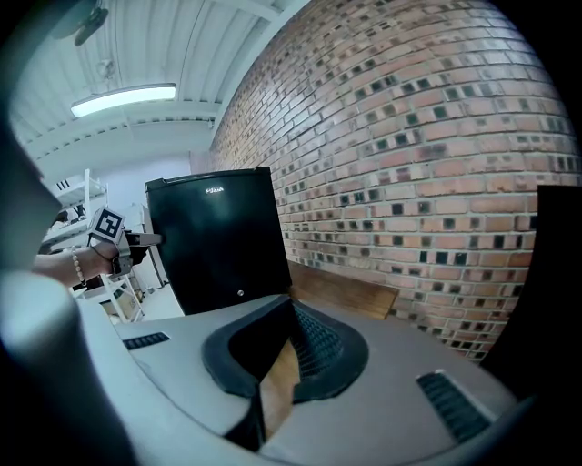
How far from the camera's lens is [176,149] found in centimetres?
185.0

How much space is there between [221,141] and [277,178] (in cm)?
142.3

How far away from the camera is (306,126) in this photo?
633 mm

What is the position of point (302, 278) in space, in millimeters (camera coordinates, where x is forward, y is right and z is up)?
(604, 66, -239)

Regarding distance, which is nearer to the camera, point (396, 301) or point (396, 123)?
point (396, 123)

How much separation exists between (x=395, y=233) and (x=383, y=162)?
0.274 m

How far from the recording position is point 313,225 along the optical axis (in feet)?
2.536

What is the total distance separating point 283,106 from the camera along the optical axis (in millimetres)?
700

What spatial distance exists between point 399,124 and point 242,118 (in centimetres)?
132.4

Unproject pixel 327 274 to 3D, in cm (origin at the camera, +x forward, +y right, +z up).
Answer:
(59.3, 18.1, -21.6)

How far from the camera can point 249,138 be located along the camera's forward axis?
42.06 inches

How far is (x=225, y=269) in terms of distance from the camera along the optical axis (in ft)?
1.331

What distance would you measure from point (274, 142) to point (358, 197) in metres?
0.678

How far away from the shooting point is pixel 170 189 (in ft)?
1.040

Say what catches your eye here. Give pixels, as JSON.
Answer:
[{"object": "brick wall", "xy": [409, 137]}]

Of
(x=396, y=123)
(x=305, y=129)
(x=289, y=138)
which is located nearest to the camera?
(x=396, y=123)

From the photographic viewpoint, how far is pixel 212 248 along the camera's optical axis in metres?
0.385

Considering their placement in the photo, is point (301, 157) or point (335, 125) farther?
point (301, 157)
